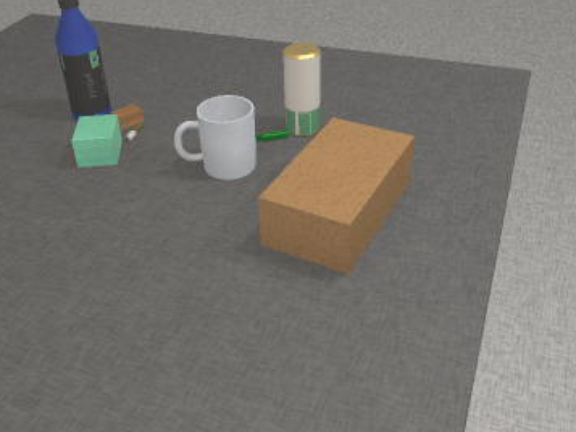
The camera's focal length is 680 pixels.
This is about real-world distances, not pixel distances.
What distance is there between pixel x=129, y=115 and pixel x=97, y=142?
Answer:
about 12.0 cm
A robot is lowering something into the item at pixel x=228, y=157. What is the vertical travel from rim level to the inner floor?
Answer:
about 8.6 cm
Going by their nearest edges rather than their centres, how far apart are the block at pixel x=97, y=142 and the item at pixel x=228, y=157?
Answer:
about 9.7 cm
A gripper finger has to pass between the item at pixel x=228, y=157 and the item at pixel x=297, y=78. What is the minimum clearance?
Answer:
about 7.8 cm
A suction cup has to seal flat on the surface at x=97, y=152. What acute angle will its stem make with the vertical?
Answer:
about 90 deg
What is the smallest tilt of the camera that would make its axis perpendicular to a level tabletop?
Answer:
about 52 deg
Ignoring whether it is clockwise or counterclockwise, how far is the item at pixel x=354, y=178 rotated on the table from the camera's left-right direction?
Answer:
about 62 deg
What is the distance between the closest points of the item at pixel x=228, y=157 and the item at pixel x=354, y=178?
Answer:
about 9.0 cm
